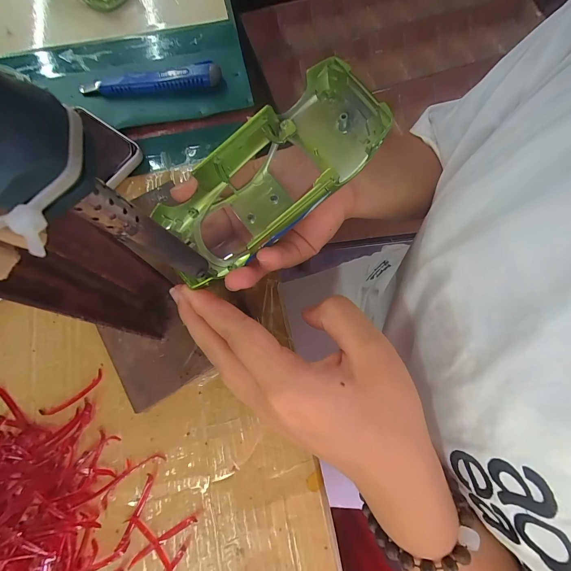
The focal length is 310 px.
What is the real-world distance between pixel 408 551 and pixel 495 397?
0.320ft

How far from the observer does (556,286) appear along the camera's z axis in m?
0.151

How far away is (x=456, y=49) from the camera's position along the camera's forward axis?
2.235 ft

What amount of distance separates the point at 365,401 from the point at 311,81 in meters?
0.158

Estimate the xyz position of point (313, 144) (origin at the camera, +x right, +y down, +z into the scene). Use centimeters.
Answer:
(1.5, -7.7, 16.7)

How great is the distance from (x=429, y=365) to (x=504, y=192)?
0.119m

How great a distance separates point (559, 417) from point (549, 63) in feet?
0.687

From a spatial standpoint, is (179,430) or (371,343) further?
(179,430)

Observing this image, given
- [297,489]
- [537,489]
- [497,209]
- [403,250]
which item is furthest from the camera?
[403,250]

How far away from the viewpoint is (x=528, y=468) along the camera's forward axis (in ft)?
0.486

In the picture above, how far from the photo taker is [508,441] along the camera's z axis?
156mm

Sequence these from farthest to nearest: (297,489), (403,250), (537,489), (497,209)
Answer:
(403,250) → (297,489) → (497,209) → (537,489)

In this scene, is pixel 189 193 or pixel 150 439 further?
pixel 150 439

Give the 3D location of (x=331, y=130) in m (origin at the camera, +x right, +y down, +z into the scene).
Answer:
(0.025, -0.084, 0.166)

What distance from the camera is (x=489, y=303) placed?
6.99 inches

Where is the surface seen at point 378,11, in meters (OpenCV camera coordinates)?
(0.219, -0.645, 0.719)

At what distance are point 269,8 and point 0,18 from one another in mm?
545

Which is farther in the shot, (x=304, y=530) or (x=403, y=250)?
(x=403, y=250)

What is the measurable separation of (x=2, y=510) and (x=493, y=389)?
0.980ft

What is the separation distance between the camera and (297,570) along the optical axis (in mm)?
192

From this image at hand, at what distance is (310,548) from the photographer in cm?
19.6

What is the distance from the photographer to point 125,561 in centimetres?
18.6

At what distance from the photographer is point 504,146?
19.5cm
